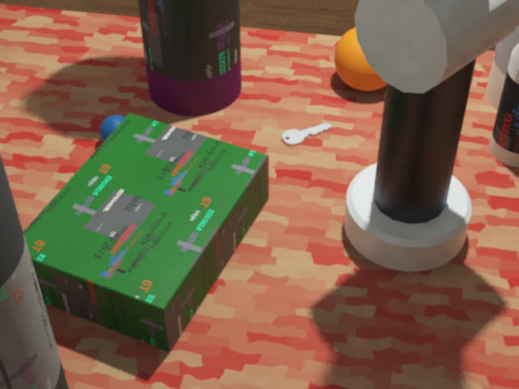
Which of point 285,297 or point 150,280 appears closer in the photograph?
point 150,280

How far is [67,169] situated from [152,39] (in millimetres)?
133

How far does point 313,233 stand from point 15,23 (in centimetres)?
42.1

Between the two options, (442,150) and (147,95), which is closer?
(442,150)

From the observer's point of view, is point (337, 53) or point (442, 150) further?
point (337, 53)

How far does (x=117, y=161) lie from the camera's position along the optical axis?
670 mm

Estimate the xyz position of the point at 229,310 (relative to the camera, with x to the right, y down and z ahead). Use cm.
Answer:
(-2.2, 8.5, 62.8)

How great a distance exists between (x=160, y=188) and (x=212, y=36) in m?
0.158

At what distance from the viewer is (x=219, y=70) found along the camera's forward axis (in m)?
0.760

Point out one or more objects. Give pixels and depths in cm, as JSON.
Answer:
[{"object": "key", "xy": [299, 136], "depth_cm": 76.1}]

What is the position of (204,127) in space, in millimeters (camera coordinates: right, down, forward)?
(-49, -60, 775)

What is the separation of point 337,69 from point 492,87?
142 mm

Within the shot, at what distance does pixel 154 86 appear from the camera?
2.569 ft

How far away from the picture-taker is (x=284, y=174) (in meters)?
0.731

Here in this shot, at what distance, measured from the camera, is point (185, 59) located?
74.2 centimetres

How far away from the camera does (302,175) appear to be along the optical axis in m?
0.730

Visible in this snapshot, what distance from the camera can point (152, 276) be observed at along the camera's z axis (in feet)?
1.928

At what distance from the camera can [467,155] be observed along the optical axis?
747 millimetres
